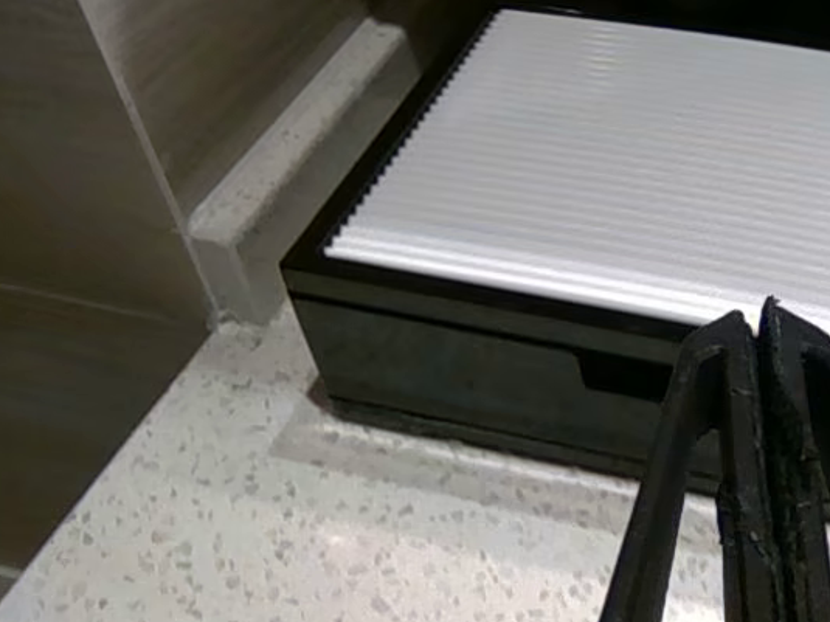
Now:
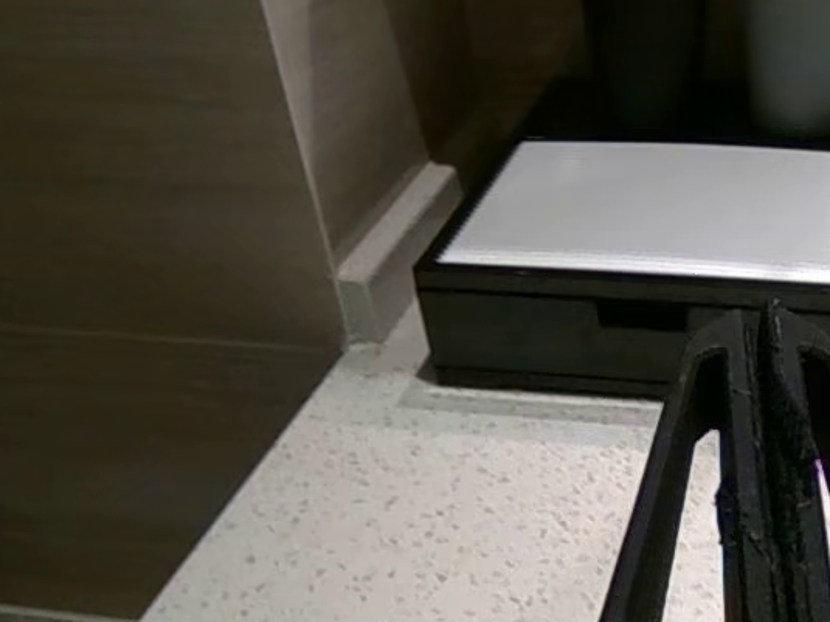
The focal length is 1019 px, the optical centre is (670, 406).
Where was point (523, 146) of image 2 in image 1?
[500, 21]
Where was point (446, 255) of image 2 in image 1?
[341, 240]
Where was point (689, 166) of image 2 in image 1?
[755, 85]
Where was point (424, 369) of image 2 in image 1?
[315, 392]
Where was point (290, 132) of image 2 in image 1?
[69, 9]
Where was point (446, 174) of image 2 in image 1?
[390, 40]
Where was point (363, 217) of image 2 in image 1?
[235, 131]
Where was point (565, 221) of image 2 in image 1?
[546, 181]
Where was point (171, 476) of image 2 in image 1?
[10, 435]
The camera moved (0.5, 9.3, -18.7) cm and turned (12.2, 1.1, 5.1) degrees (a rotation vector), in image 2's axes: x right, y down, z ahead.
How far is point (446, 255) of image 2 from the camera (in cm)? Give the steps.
Same point in image 1: (341, 240)
Lens distortion: small
With the camera's turn undone = (341, 240) rotated by (-12.2, -1.1, -5.1) degrees = (318, 488)
Shift in y = 488 - 255 = 233 px
Pixels from centre = 488 - 406 = 82 px
Depth = (focal length * move down - pixels from centre * move ahead) / shift = (1019 * 9.3 - 82 * (-18.7)) / 233 = (9476.7 - (-1533.4)) / 233 = 11010.1 / 233 = 47.3 cm
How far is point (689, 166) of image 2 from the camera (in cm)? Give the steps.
Same point in image 1: (755, 85)
Lens distortion: small
With the camera's turn undone = (755, 85) rotated by (-12.2, -1.1, -5.1) degrees = (714, 307)
Shift in y = 307 - 166 = 141 px
Pixels from centre = 307 - 406 = -99 px
Depth = (focal length * move down - pixels from centre * move ahead) / shift = (1019 * 9.3 - (-99) * (-18.7)) / 141 = (9476.7 - 1851.3) / 141 = 7625.4 / 141 = 54.1 cm
